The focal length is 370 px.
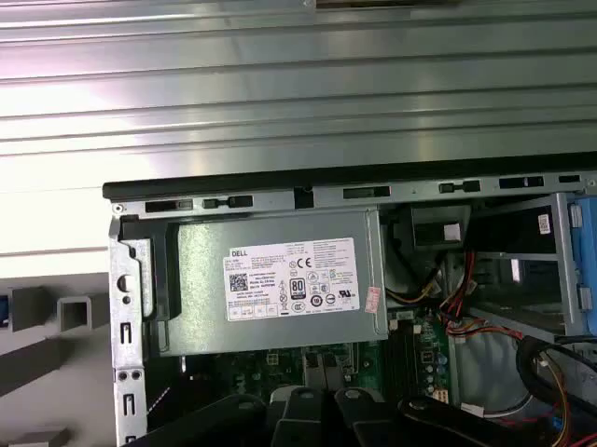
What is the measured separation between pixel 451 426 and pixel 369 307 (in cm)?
11.8

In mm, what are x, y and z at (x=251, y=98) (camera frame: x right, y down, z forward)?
(-49, -134, 380)

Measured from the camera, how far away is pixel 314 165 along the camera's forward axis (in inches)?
14.84

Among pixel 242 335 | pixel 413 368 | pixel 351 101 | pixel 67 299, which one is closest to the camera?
pixel 242 335

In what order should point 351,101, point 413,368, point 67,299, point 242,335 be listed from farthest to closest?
point 351,101 → point 413,368 → point 67,299 → point 242,335

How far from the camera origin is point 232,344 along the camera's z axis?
0.213 meters

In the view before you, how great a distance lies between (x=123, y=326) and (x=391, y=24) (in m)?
0.381

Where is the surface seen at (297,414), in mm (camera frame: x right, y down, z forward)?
(0, 51, 99)

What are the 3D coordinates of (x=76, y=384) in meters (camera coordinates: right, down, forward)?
(-0.216, 0.151, 0.354)

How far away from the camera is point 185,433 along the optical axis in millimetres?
90

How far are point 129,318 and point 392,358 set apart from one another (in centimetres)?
25.0

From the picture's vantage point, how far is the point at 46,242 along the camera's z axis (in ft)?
1.203

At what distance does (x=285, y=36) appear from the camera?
38.4 centimetres

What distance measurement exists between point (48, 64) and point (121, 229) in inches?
11.48

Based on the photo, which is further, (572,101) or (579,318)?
(572,101)

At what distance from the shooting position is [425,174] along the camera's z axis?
0.210 meters

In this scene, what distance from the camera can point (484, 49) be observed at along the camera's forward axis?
388 millimetres

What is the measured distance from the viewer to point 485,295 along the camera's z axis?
13.93 inches

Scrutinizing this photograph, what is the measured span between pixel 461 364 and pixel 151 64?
442 millimetres

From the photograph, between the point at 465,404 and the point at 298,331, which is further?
the point at 465,404

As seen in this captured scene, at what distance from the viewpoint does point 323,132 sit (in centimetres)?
37.9

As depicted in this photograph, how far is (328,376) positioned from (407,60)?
35.3 cm

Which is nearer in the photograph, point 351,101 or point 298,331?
point 298,331
